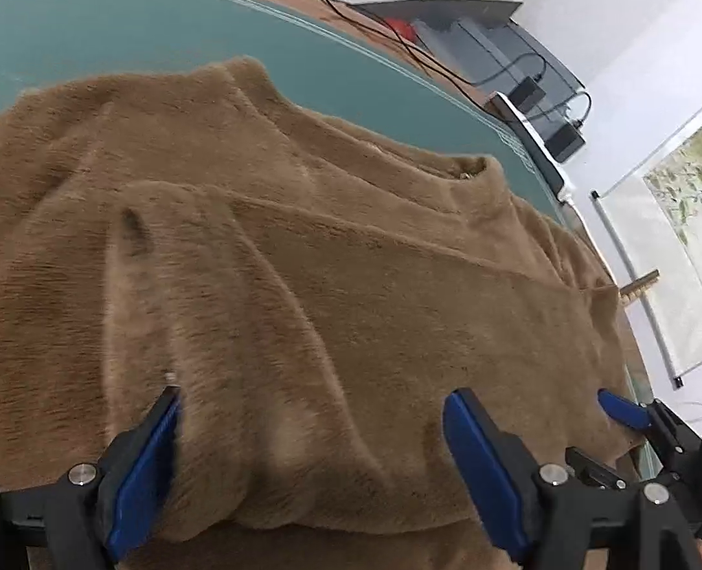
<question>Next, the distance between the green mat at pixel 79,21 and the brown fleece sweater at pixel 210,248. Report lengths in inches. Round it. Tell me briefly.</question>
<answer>Best guess: 9 inches.</answer>
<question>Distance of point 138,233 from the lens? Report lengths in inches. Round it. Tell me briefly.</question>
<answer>Point 138,233 sits about 5 inches away.</answer>
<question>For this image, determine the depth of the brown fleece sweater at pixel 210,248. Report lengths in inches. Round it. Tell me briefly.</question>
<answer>It's 5 inches away.</answer>
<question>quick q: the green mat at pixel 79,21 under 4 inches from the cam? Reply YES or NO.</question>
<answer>NO</answer>
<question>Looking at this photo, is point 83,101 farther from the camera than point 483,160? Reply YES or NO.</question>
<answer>NO</answer>
